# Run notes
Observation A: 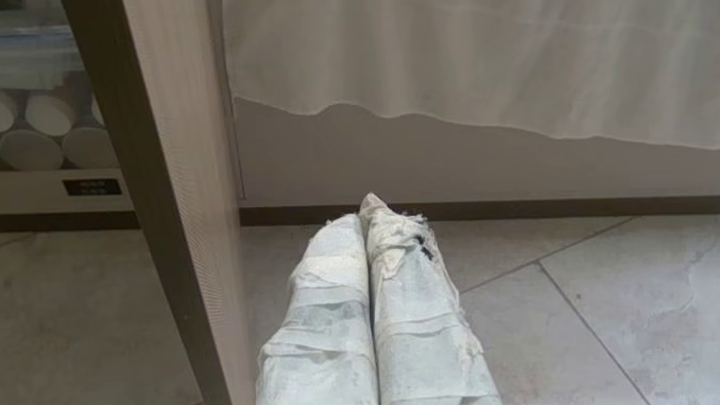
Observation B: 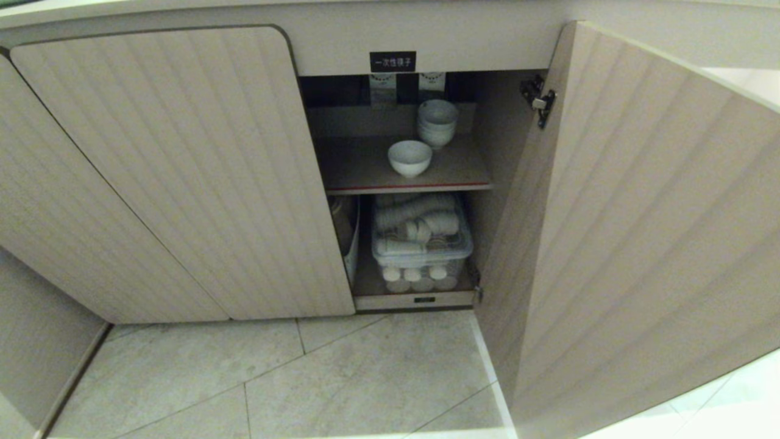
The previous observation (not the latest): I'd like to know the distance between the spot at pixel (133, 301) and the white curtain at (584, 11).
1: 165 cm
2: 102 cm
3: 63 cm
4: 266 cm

3

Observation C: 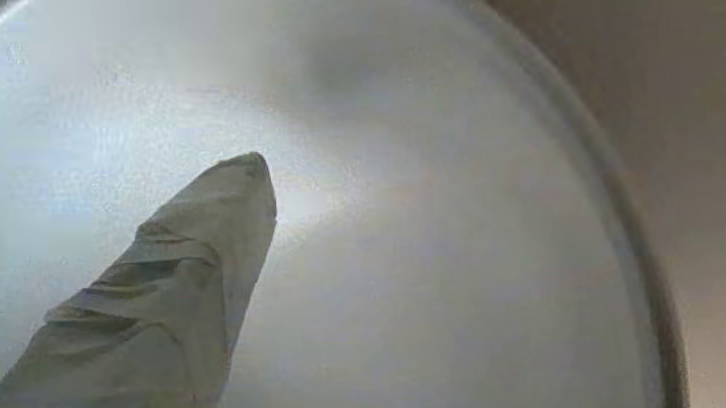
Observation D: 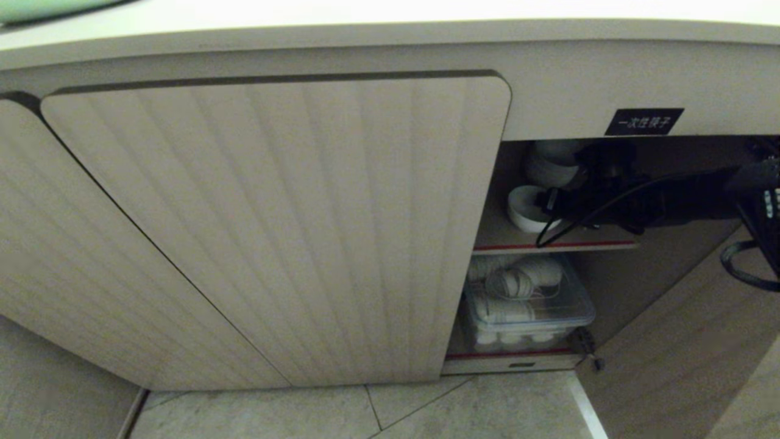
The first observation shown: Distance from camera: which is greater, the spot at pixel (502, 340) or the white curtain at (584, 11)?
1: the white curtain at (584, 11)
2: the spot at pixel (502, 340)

2

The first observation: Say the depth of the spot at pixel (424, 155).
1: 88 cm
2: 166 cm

1

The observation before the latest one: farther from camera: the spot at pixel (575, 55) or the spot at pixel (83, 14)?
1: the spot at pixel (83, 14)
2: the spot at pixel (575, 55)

2

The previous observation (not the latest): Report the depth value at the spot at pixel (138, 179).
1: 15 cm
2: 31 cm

1

